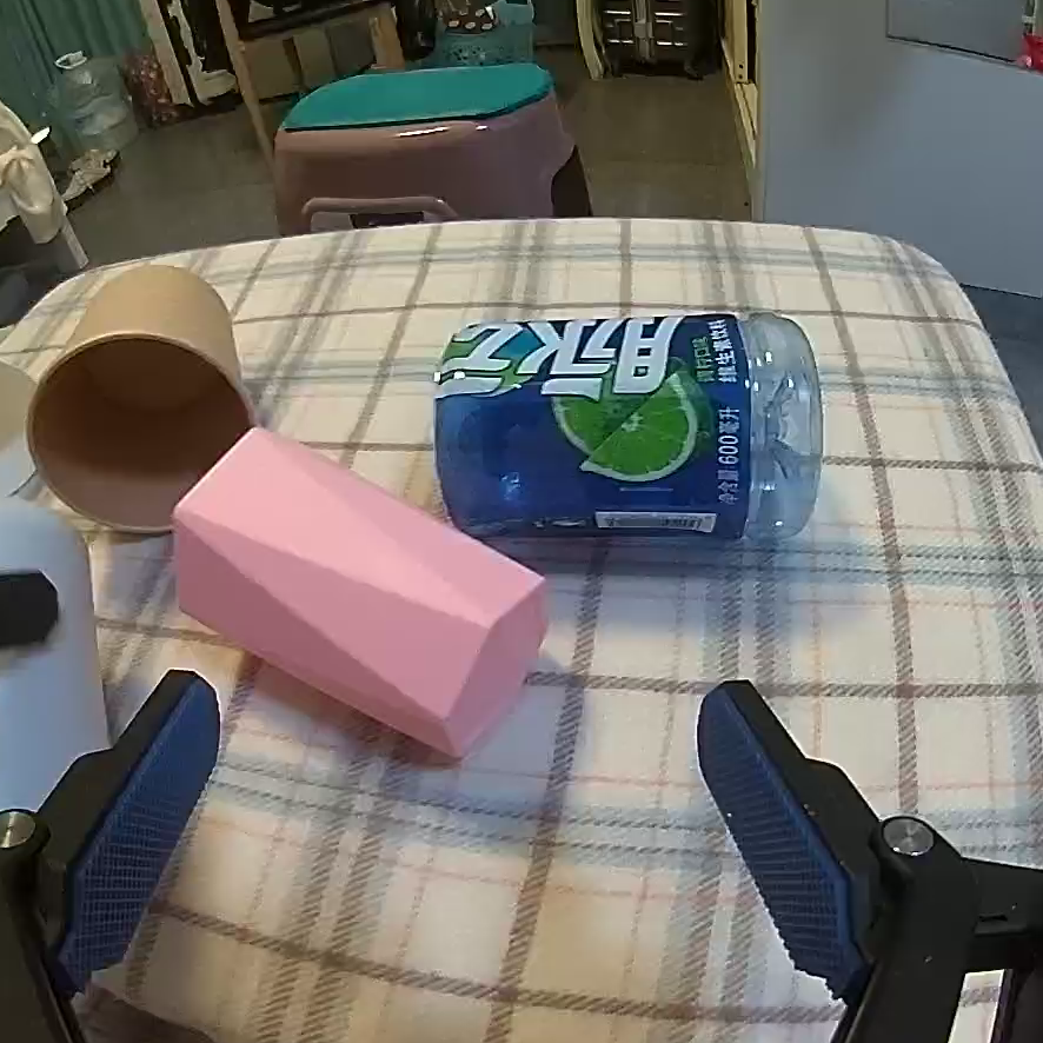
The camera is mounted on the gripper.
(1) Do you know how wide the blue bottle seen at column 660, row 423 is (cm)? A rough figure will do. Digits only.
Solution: 6
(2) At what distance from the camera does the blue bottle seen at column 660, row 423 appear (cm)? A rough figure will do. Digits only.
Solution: 19
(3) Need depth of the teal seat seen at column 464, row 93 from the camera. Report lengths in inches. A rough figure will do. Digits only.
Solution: 28
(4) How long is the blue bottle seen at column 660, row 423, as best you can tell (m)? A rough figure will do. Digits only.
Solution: 0.11
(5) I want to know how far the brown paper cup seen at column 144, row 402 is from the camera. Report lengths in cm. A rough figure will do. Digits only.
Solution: 31
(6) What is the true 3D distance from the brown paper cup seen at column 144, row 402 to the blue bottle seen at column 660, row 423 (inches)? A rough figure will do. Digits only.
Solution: 9
